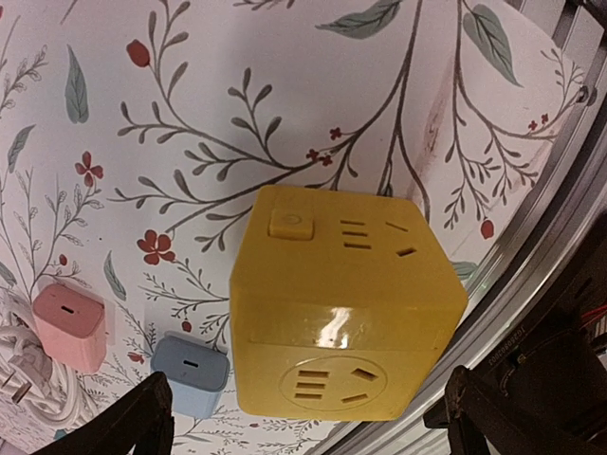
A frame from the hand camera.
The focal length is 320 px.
I need to know which is nearer the camera, the blue charger located at x=190, y=374 or the socket cube located at x=346, y=303.
the socket cube
Depth estimate for the table located at x=190, y=142, please. Give it in centimeters. No need to be exact. Spell it out.
eleven centimetres
The surface at x=134, y=343 — depth in centimeters? No need to be exact. Spell it out.
seventeen centimetres
Roughly how far is the socket cube located at x=346, y=303 from the table located at x=190, y=142 in the actual scene in centimeters? No need to be exact. Spell it out.
eight centimetres
How much farther away does the surface at x=509, y=365 sit than the surface at x=254, y=196 in centimeters? No need to be exact. Spell it out.
three centimetres
So which is further, the surface at x=114, y=184 or the surface at x=383, y=75?
the surface at x=114, y=184
